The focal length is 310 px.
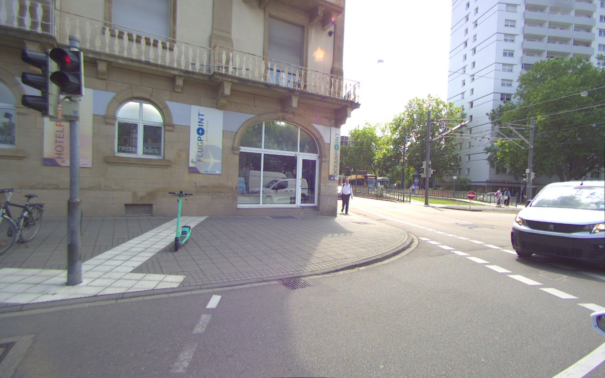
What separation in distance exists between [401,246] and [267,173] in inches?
366

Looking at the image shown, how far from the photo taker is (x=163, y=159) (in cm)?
1004

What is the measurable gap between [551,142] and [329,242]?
4876 centimetres

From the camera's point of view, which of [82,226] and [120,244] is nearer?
[120,244]

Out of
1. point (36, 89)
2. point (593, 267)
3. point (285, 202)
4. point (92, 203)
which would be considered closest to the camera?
point (36, 89)

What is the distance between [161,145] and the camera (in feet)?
33.7

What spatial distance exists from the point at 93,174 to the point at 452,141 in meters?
76.4

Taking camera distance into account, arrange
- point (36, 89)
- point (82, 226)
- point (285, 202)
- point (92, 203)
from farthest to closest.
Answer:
point (285, 202)
point (92, 203)
point (82, 226)
point (36, 89)

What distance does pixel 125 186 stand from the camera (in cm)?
964

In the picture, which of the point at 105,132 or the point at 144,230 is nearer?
the point at 144,230

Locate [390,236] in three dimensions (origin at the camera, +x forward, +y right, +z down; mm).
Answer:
(8672, 2406, 1222)

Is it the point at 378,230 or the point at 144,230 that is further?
the point at 378,230

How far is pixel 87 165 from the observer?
909cm

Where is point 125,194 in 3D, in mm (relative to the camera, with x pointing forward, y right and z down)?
(9633, -5576, 84)

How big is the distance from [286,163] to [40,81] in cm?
1819

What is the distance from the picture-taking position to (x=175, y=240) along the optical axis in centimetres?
623

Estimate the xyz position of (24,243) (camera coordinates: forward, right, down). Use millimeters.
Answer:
(5891, -5316, 957)

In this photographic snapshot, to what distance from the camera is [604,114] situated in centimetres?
3832

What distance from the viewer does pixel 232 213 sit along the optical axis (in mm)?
11399

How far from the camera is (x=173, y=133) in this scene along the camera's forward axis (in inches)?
403

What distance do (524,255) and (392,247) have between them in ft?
9.69

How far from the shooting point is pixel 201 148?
10712mm

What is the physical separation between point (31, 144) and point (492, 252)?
1222 cm
